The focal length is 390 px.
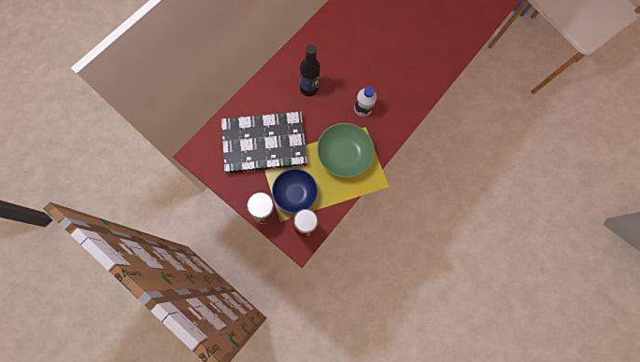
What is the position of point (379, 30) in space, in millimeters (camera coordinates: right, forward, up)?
(209, 1367, 527)

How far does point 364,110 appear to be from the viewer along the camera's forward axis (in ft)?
4.06

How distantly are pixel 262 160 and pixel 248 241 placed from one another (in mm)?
976

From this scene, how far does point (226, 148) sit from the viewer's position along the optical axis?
119.6 cm

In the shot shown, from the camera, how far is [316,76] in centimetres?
117.8

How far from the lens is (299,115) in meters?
1.24

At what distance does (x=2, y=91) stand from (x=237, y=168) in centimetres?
192.0

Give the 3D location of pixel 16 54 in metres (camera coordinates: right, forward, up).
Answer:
(-1.780, 2.260, 0.742)

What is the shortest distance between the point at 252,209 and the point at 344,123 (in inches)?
15.51

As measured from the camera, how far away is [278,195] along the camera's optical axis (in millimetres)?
1189

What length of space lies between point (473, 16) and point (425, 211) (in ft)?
3.52

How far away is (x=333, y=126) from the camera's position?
1.22 m

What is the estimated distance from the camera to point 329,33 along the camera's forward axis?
4.442ft

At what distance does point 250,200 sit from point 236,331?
427mm

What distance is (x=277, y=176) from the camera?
3.852ft

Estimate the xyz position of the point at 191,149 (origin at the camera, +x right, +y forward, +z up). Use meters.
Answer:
(-0.403, 1.224, 0.098)

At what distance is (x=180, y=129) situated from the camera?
4.803ft

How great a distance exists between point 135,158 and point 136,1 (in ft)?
3.36
